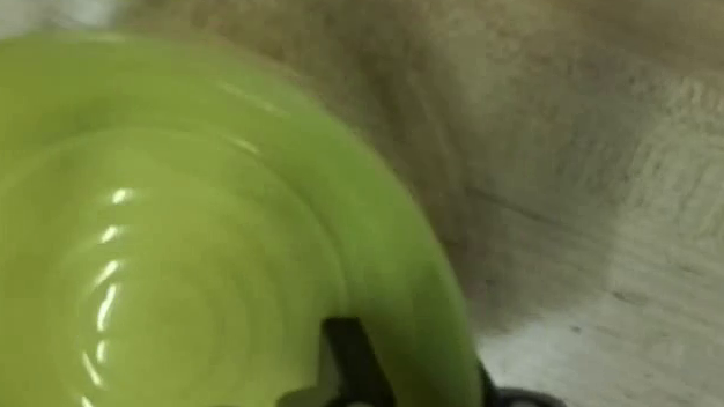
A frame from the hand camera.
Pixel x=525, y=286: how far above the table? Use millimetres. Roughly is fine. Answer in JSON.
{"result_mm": 0}
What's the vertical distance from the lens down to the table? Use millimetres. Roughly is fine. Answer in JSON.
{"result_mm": 162}
